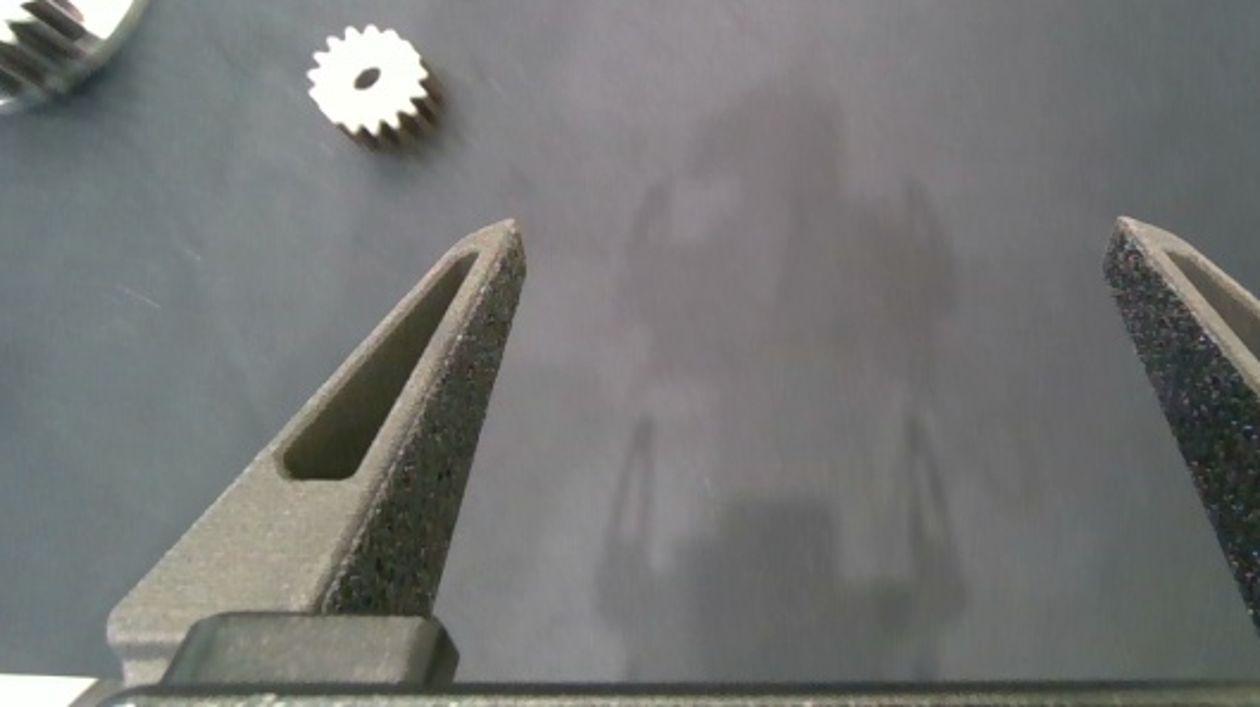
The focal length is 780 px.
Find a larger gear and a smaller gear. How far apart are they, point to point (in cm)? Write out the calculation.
Larger gear: at (32, 41), depth ≈ 30.2 cm
Smaller gear: at (377, 98), depth ≈ 29.0 cm
Gap across the image ≈ 14.3 cm
Depth gap = 30.2 - 29.0 = 1.2 cm
Total distance = sqrt(gap across the image^2 + depth gap^2) = sqrt(14.3^2 + 1.2^2) = 14.4 cm
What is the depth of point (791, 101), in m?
0.319
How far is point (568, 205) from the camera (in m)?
0.305
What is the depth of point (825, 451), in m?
0.285
